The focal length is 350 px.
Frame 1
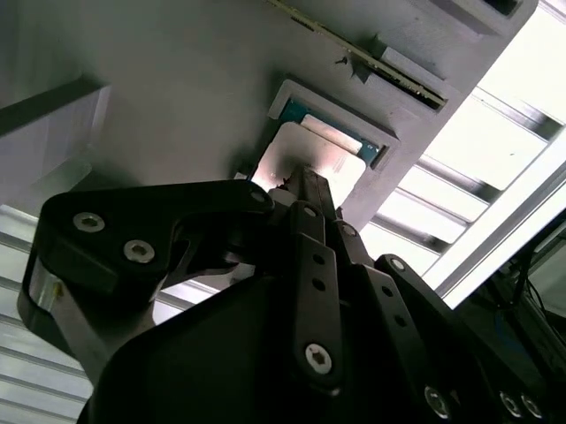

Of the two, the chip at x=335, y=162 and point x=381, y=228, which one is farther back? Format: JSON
{"estimate": "point x=381, y=228"}
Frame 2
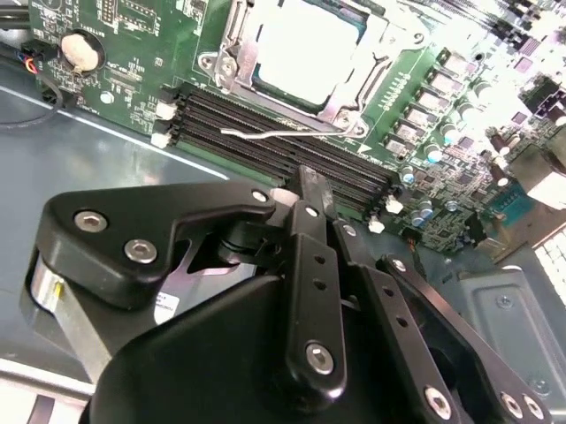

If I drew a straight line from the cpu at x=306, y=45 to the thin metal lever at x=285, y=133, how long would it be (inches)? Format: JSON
{"estimate_in": 2.1}
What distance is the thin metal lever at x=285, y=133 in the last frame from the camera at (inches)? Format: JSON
{"estimate_in": 8.3}
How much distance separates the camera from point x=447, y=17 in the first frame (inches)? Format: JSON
{"estimate_in": 5.4}
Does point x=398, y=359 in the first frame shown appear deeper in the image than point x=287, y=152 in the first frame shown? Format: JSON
{"estimate": false}
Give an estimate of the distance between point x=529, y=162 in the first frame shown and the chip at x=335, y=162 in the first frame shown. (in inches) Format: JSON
{"estimate_in": 4.1}
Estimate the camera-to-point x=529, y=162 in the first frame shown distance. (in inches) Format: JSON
{"estimate_in": 6.9}
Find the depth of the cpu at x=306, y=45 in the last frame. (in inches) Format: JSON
{"estimate_in": 6.8}
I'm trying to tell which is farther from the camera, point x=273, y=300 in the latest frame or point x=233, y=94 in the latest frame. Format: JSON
{"estimate": "point x=233, y=94 in the latest frame"}
